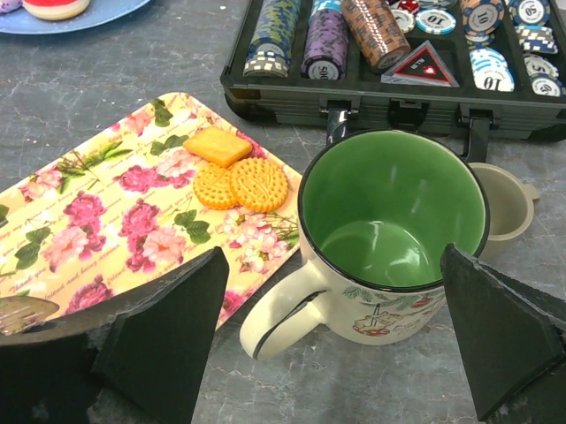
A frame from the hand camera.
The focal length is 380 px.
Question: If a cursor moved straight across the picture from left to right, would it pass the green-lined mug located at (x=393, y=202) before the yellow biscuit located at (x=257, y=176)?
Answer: no

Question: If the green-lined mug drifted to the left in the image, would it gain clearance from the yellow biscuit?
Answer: no

